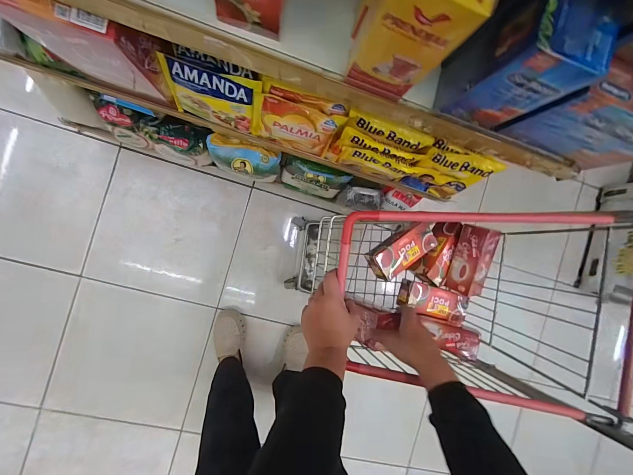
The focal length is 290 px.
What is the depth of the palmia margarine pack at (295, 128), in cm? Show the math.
Opposite edges: (259, 101), (342, 125)
Actual size ≈ 14.3 cm
Size in the image = √((342 − 259)² + (125 − 101)²) = 86 px
Depth = focal length × actual size / size in the image = 290 × 14.3 / 86 = 48.2 cm
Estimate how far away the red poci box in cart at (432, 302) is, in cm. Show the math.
Opposite edges: (398, 291), (465, 311)
Actual size ≈ 15.4 cm
Size in the image = √((465 − 398)² + (311 − 291)²) = 70 px
Depth = focal length × actual size / size in the image = 290 × 15.4 / 70 = 63.8 cm
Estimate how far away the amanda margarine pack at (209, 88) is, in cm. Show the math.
Opposite edges: (156, 57), (261, 87)
Actual size ≈ 17.5 cm
Size in the image = √((261 − 156)² + (87 − 57)²) = 109 px
Depth = focal length × actual size / size in the image = 290 × 17.5 / 109 = 46.6 cm
